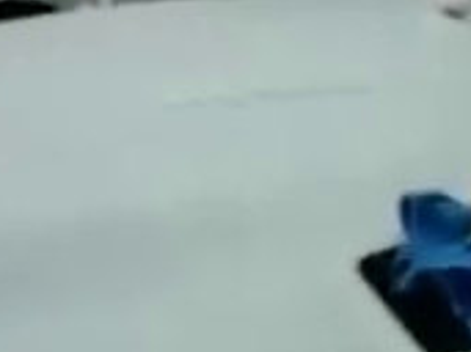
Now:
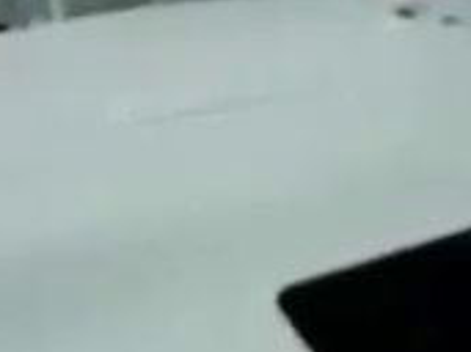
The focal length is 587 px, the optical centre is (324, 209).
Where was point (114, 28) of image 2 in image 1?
[167, 15]
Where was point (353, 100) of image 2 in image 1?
[406, 94]
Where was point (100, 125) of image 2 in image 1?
[163, 104]
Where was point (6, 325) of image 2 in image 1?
[83, 283]
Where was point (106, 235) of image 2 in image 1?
[177, 205]
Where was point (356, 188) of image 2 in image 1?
[413, 174]
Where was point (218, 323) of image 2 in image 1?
[291, 287]
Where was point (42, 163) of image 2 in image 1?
[108, 137]
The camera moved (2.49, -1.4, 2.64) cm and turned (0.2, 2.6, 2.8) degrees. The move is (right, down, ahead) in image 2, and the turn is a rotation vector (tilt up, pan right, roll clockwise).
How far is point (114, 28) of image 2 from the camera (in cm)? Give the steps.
In image 1: (167, 15)
Lens distortion: too large to triangulate
Depth by eye ≈ 92.8 cm
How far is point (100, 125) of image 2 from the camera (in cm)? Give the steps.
In image 1: (163, 104)
Lens distortion: too large to triangulate
Depth by eye ≈ 54.9 cm
